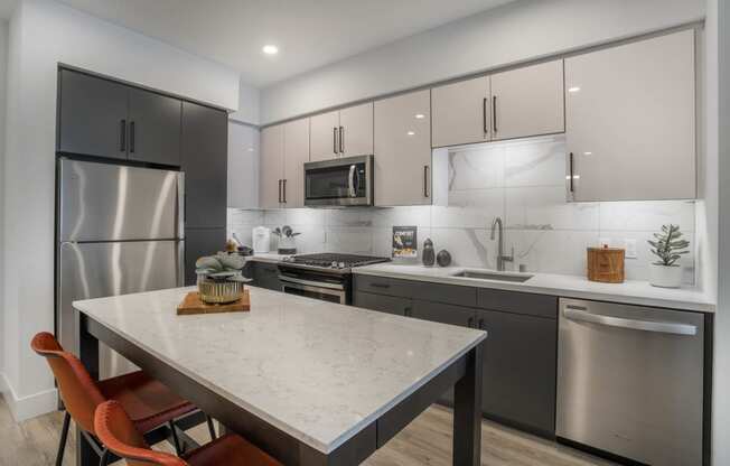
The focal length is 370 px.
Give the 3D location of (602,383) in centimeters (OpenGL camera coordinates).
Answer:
(124, -78, -194)

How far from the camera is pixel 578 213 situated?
247 cm

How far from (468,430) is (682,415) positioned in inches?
50.8

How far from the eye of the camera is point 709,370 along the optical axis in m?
1.69

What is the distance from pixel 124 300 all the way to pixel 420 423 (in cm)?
181

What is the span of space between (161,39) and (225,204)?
1402mm

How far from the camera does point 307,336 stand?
4.10ft

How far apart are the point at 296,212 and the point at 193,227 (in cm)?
121

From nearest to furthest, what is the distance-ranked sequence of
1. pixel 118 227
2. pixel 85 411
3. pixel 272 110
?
pixel 85 411 → pixel 118 227 → pixel 272 110

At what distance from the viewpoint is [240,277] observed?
64.7 inches

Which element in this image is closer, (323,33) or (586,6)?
(586,6)

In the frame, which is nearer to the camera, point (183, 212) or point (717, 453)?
point (717, 453)

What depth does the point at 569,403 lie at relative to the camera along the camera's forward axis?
2.04m

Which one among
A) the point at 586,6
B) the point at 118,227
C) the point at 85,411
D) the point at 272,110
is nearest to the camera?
the point at 85,411

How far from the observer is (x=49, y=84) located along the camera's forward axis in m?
2.43

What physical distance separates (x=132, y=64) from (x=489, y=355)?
3.25 meters

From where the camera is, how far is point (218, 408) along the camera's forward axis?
0.93m

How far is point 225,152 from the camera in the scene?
3498 millimetres

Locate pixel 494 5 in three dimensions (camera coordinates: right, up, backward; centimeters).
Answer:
(85, 149, -244)

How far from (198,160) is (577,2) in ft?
9.84

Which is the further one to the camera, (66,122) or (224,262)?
(66,122)

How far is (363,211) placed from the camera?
3.62 m

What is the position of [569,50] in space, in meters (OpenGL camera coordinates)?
(1.22, 1.09, -2.23)
